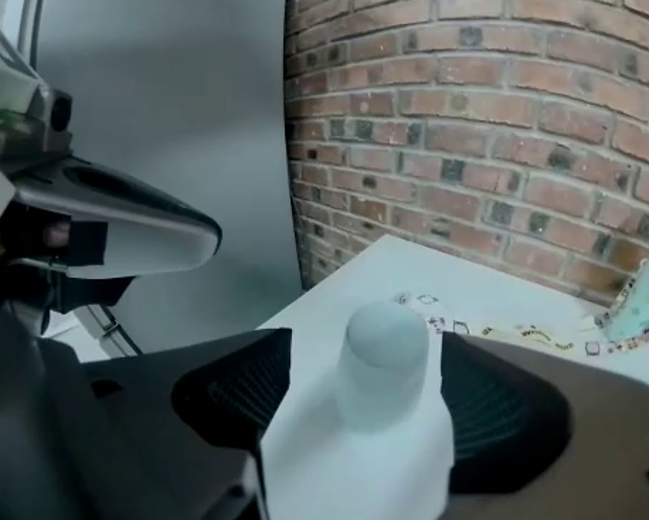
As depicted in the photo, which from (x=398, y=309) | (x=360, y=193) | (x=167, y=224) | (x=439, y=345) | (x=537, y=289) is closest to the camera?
(x=167, y=224)

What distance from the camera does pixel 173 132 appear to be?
1.044ft

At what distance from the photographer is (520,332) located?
0.220 metres

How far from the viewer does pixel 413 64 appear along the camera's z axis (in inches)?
10.34

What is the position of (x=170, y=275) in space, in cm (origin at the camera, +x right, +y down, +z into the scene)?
(-32.2, 3.9, 41.9)

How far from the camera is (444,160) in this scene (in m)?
0.315

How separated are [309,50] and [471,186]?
499mm

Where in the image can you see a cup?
(386,366)

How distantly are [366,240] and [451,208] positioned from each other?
0.237 meters

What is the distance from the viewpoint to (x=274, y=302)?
0.679m

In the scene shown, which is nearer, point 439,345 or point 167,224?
point 167,224

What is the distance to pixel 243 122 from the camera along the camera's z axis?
1.310ft

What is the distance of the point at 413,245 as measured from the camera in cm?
43.0

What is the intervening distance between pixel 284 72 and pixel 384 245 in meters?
0.549

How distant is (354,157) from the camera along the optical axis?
44.8 cm

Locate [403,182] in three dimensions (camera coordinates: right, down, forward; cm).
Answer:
(15.6, -15.7, 39.3)

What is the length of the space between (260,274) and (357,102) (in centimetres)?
49.3

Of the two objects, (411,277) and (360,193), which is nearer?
(411,277)
